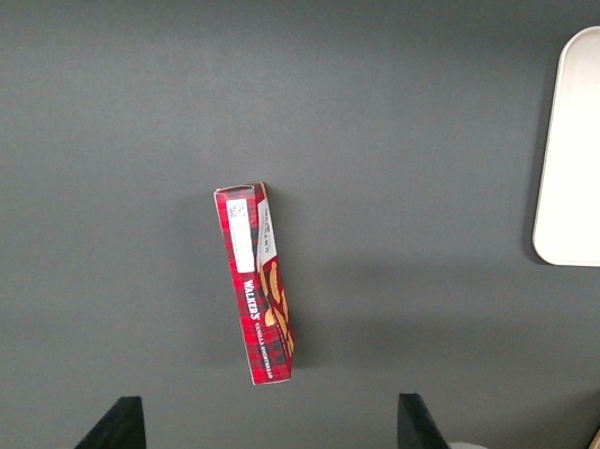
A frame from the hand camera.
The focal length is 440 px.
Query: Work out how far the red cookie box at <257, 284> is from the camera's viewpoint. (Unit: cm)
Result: 44.2 centimeters.
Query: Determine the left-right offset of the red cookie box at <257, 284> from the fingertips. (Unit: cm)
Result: 2.9 centimeters left.
